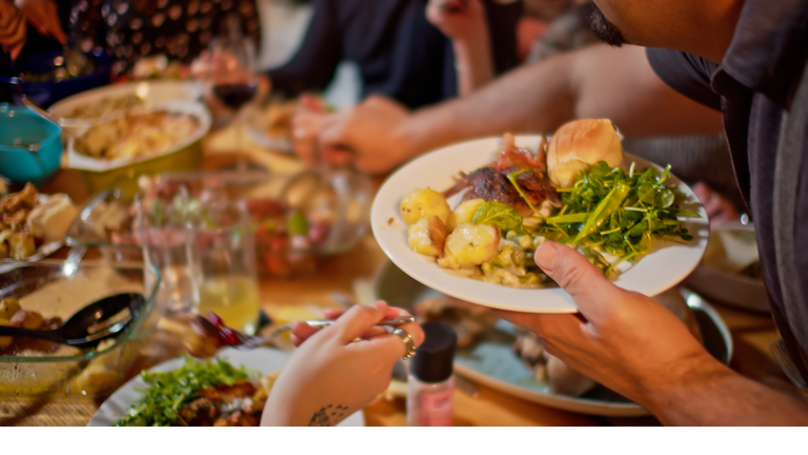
In the actual world, the green leafy garnish at [618, 214] is how far from the glass of juice at [223, 263]?
[a] 40.2 centimeters
[b] 25.9 centimeters
[c] 62.4 centimeters
a
Is the glass of red wine at [233, 75] nearer than 180 centimeters to the camera or not?
[a] No
[b] Yes
b
Where along the depth axis is the glass of juice at [223, 263], counting from the camera?
[a] 40.2 centimeters
[b] 65.4 centimeters
b
Am I right that the green leafy garnish at [618, 214] is closer to the camera than the serving dish at [510, 367], or not?
[a] No
[b] Yes
b
What's the length of the vector from the glass of red wine at [233, 75] to the serving dish at [510, 367]?
[a] 35.5 centimeters
[b] 62.2 centimeters
b
Pixel [422, 250] — depth?
[a] 43.5 centimeters
[b] 24.0 centimeters
a
How far is pixel [57, 361] away from pixel [422, 250]?
[a] 52.8 centimeters
[b] 28.4 centimeters
b
